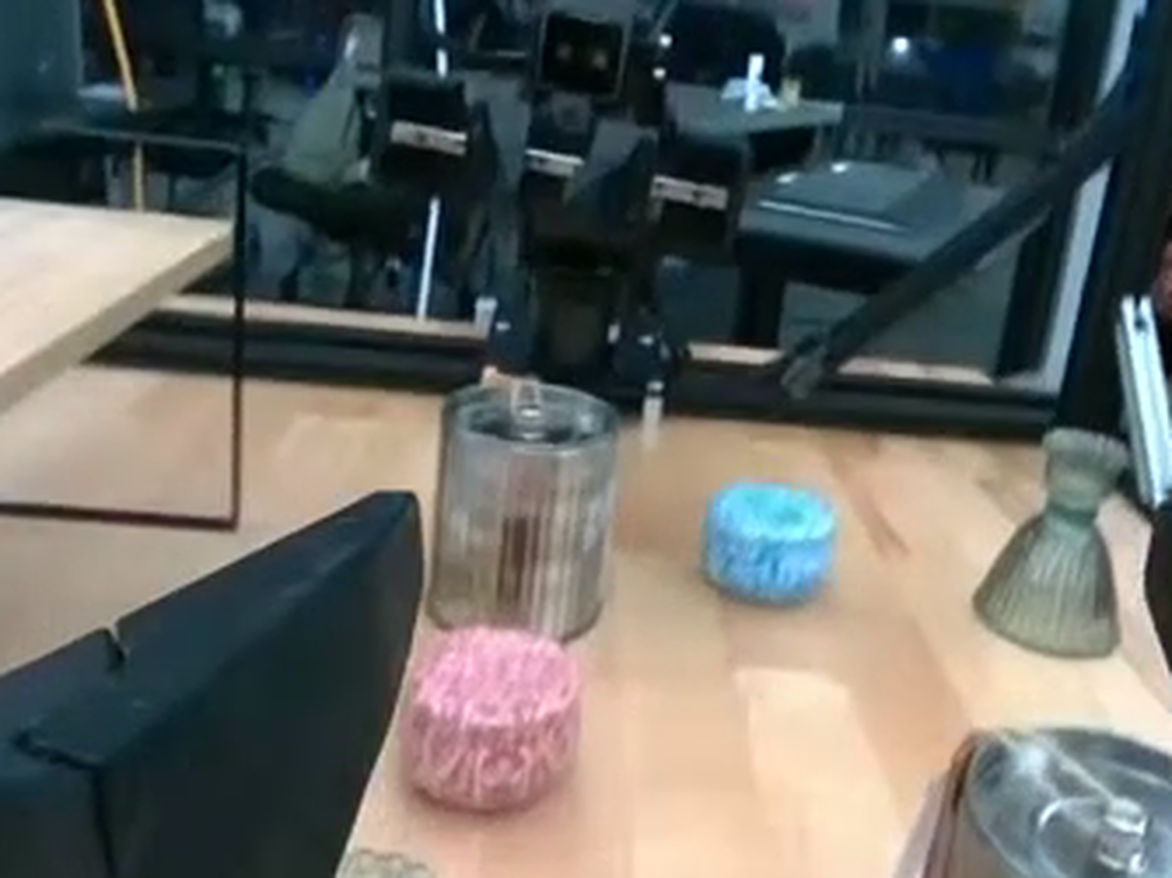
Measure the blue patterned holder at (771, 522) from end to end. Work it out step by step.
Physical span ≈ 6.0 cm
Endpoints: (704, 543), (834, 543)
Span in the image = 834 − 704 = 130 px
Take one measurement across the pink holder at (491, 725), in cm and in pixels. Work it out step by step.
Physical span ≈ 6.1 cm
Endpoints: (491, 627), (491, 809)
Span in the image = 809 − 627 = 182 px
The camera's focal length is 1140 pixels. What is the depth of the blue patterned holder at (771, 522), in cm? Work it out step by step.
Depth = focal length × physical span ÷ span in the image = 1140 × 6.0 ÷ 130 = 52.6 cm
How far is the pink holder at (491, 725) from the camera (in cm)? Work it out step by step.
Depth = focal length × physical span ÷ span in the image = 1140 × 6.1 ÷ 182 = 38.2 cm
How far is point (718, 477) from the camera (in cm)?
66.9
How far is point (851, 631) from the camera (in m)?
0.512
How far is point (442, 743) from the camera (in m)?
0.357
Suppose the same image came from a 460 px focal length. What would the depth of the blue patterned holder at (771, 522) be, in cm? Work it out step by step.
Depth = focal length × physical span ÷ span in the image = 460 × 6.0 ÷ 130 = 21.2 cm
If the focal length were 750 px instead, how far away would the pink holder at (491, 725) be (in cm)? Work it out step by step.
Depth = focal length × physical span ÷ span in the image = 750 × 6.1 ÷ 182 = 25.1 cm
